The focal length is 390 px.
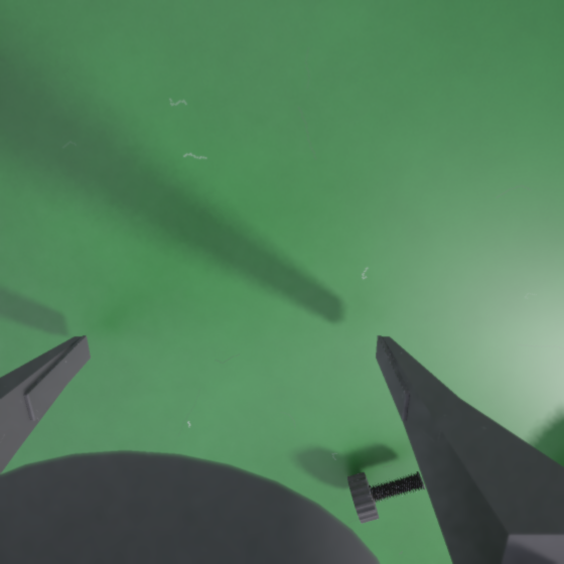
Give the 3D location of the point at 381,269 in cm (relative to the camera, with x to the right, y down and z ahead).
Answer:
(3.8, -0.5, 15.0)

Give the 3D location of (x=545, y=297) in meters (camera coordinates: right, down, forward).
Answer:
(0.104, 0.006, 0.156)

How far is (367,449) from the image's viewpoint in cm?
18.1

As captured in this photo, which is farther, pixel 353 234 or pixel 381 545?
pixel 381 545

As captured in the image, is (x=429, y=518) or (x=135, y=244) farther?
(x=429, y=518)

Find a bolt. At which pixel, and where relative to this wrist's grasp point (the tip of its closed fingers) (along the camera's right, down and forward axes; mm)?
[371, 496], offset (58, 68, 21)

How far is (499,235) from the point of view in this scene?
147 millimetres

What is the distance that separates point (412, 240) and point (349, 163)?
37 mm

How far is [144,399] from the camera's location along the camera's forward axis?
16.8cm

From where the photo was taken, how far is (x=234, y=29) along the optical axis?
12.2 centimetres

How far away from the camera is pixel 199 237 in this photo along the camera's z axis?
0.14 m

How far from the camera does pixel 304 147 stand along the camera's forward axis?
5.29 inches

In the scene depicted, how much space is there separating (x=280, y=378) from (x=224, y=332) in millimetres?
31

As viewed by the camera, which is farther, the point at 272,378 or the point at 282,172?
the point at 272,378

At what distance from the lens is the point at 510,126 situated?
0.13 meters

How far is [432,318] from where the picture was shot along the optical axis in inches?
6.23

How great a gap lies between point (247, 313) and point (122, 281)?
49 millimetres

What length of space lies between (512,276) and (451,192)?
0.141 ft
